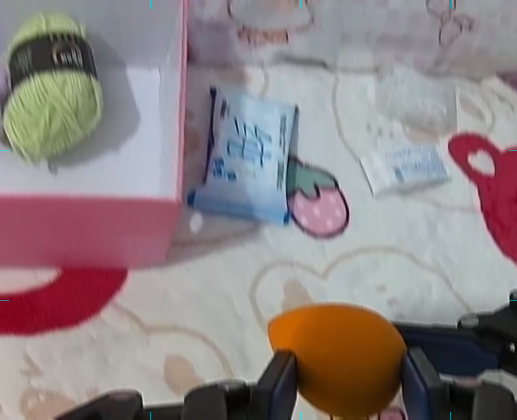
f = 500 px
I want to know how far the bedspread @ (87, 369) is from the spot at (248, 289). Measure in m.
0.138 meters

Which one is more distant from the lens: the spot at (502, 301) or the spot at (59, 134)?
the spot at (502, 301)

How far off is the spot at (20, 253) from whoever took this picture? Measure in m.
0.321 meters

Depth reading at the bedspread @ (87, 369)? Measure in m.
0.321 meters

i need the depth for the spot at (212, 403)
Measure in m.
0.094 meters

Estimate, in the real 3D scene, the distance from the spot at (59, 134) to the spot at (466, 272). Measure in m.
0.379 meters

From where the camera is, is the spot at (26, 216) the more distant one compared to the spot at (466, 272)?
no

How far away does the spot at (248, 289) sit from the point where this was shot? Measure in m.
0.385 meters

